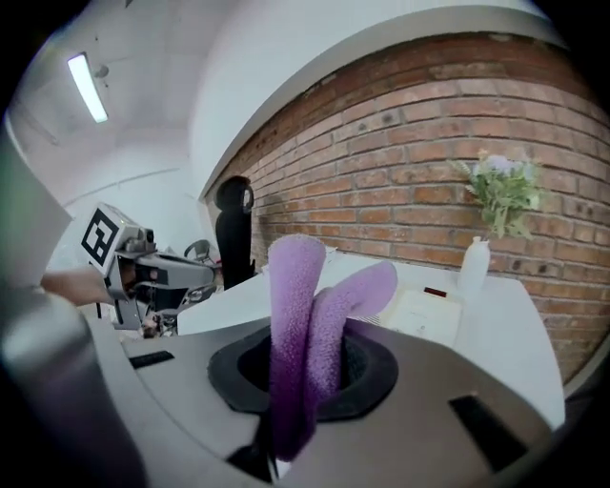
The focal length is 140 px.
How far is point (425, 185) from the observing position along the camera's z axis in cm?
31.8

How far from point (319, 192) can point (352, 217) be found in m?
0.177

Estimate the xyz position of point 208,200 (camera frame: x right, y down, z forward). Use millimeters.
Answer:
(-1746, -746, 2185)

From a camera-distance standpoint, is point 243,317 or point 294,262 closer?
point 294,262

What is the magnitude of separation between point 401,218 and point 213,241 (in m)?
3.177

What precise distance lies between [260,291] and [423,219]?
52.9cm

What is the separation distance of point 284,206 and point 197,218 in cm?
266.3

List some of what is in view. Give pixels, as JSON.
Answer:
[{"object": "purple cloth", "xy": [300, 323]}]

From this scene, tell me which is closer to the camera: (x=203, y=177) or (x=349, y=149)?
(x=349, y=149)

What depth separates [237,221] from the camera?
0.645m

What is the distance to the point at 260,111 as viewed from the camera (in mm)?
500

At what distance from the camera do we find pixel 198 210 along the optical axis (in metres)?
2.424

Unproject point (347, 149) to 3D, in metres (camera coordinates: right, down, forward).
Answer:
(0.138, -0.326, 0.438)

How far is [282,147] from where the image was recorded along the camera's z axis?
2.101 feet

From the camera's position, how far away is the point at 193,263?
18.3cm

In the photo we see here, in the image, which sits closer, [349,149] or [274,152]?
[349,149]

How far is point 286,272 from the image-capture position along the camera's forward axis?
0.255 feet

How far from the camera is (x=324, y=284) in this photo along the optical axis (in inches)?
16.03
